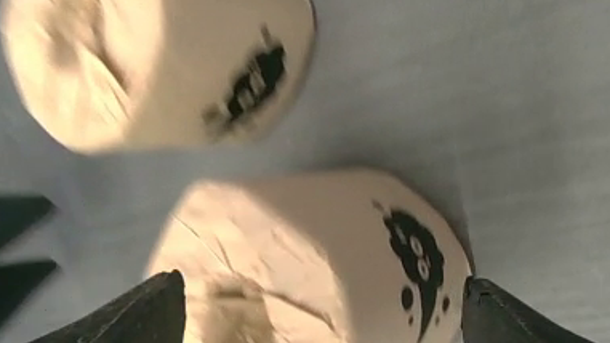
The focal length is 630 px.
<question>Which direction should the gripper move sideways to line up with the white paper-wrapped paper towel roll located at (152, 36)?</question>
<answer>Left.</answer>
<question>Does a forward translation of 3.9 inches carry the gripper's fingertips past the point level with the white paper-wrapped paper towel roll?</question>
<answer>No.</answer>
